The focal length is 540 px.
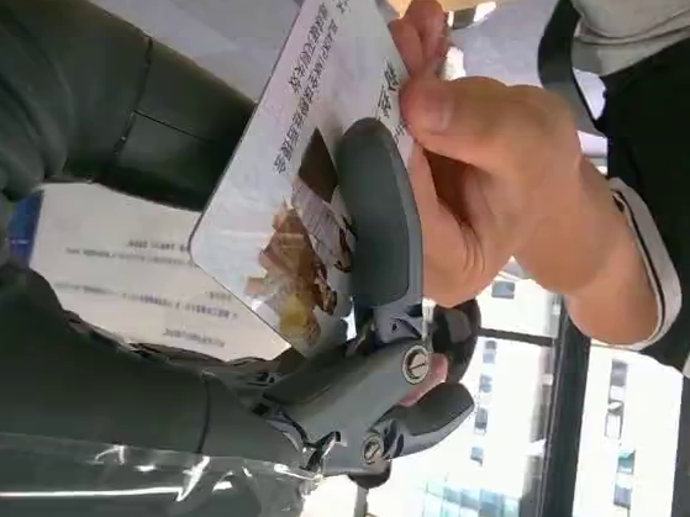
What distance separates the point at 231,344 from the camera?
2.582 metres

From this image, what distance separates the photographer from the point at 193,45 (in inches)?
88.39

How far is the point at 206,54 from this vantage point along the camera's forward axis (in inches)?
91.03

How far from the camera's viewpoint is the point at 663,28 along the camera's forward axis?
2.277ft
